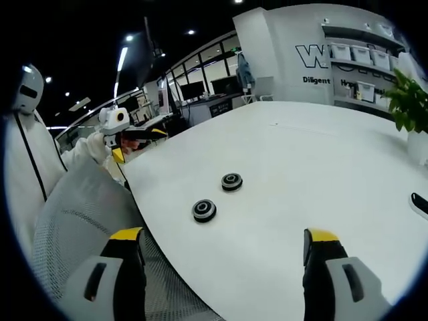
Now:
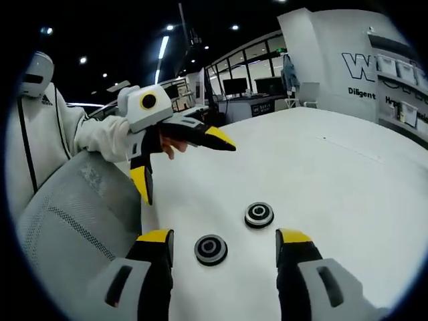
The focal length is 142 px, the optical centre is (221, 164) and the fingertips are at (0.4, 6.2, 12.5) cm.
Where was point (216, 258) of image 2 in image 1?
[209, 213]
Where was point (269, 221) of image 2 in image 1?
[239, 183]
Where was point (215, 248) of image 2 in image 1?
[207, 207]
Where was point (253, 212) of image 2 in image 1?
[226, 179]
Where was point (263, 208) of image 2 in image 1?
[233, 176]
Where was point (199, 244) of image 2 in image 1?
[195, 207]
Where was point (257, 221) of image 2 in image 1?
[230, 185]
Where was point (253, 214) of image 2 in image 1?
[227, 180]
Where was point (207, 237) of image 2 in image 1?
[200, 201]
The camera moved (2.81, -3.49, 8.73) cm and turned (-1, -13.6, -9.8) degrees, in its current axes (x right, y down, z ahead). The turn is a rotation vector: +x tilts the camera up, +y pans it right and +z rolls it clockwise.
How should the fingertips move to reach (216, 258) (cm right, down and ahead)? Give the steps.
In image 1: (209, 213)
Lens distortion: too large to triangulate
Estimated depth ≈ 14.4 cm
Right of the camera ≈ -0.5 cm
Down from the camera ≈ 11.5 cm
Offset = (right, down, depth) - fingertips = (-0.5, 11.5, 14.4) - (0.4, 6.2, 12.5) = (-0.9, 5.3, 1.9) cm
Would the fingertips close on that exact spot? no
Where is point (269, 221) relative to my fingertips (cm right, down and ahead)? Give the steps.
In image 1: (239, 183)
Lens distortion: too large to triangulate
Estimated depth ≈ 17.9 cm
Right of the camera ≈ 6.7 cm
Down from the camera ≈ 7.9 cm
Offset = (right, down, depth) - fingertips = (6.7, 7.9, 17.9) - (0.4, 6.2, 12.5) = (6.3, 1.7, 5.4) cm
Would the fingertips close on that exact spot? no
